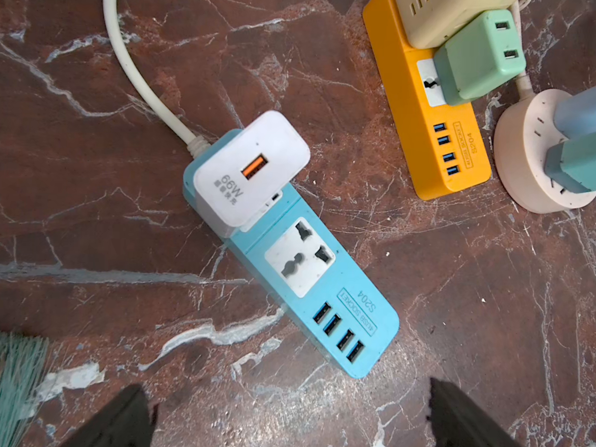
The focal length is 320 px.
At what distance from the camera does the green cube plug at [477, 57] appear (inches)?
8.4

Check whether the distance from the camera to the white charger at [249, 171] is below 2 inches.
No

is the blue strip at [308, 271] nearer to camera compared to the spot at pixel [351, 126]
Yes

